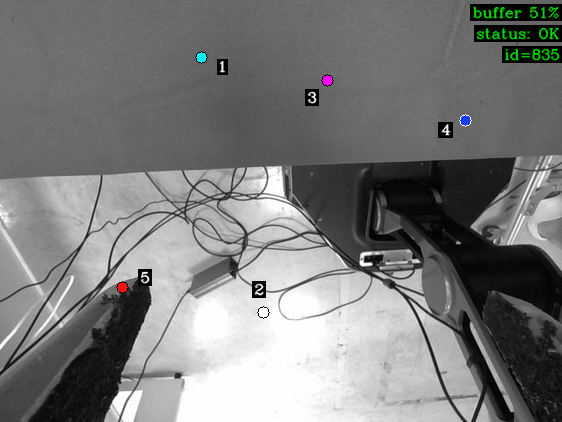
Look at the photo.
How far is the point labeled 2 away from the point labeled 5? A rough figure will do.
166 cm
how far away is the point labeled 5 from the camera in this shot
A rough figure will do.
8 cm
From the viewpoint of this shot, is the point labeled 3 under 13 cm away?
nope
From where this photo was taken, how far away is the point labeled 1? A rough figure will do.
21 cm
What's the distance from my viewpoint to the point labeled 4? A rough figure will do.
24 cm
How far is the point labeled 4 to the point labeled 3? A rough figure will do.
10 cm
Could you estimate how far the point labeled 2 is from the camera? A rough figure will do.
168 cm
